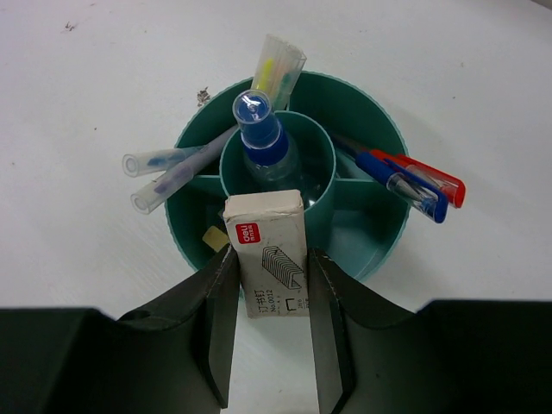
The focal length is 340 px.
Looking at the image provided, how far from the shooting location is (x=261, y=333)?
271 mm

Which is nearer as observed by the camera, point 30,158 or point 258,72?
point 258,72

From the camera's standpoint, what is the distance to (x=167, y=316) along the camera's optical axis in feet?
0.24

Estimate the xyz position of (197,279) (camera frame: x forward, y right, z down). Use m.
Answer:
(0.102, -0.022, 0.022)

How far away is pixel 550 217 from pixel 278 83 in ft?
0.78

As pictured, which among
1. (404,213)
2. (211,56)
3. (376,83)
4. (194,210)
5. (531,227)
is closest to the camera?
(404,213)

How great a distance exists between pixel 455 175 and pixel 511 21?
0.16 m

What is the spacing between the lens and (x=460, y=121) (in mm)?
292

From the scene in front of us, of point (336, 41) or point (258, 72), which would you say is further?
point (336, 41)

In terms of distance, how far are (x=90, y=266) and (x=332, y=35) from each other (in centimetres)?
31.8

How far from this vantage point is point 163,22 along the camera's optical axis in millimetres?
369

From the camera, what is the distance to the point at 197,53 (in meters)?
0.35

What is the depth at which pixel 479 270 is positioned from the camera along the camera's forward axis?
0.26m

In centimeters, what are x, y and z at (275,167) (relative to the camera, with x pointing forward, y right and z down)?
(18.3, 0.1, -2.0)

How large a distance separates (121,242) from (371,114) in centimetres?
24.0

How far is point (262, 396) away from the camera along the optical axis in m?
0.26

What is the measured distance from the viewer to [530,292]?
251 mm

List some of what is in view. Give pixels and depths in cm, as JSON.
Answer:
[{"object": "yellow pen", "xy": [266, 69], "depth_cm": 19.8}, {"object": "blue pen", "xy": [398, 183], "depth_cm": 17.2}, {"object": "red pen", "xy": [427, 178], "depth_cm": 16.5}, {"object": "round teal organizer", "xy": [390, 139], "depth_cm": 21.0}, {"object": "small white staple box", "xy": [265, 228], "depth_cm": 12.9}]
